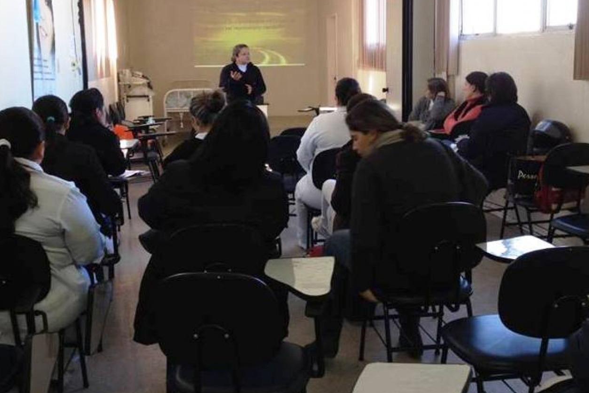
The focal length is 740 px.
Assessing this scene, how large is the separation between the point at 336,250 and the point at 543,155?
2.69 metres

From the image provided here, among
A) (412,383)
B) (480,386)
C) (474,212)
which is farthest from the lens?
(474,212)

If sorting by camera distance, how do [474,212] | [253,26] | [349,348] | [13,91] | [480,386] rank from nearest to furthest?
1. [480,386]
2. [474,212]
3. [349,348]
4. [13,91]
5. [253,26]

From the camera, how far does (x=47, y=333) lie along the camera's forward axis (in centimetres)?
259

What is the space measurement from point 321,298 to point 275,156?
3621 millimetres

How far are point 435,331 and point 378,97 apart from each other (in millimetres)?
7400

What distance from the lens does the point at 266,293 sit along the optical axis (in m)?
1.99

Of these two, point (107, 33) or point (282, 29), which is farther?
point (282, 29)

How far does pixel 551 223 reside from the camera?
448cm

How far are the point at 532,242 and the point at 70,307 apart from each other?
1.75 m

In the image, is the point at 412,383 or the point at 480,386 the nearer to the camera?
the point at 412,383

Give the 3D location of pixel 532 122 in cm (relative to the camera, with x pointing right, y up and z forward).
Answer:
(196, 61, 603)

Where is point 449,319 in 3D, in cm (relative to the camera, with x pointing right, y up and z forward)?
(86, -68, 405)

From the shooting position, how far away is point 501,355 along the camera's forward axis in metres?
2.30

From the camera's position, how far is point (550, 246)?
93.1 inches

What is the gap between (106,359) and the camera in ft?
11.6

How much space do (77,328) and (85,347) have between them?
0.28 meters

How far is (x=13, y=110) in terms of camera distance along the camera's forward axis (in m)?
2.83

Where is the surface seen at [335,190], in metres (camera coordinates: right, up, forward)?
(0.20, 0.03, 3.58)

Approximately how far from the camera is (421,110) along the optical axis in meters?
7.81

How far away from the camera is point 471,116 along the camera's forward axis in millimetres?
6422

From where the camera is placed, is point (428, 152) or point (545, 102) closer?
point (428, 152)

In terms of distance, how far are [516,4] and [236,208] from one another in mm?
4621
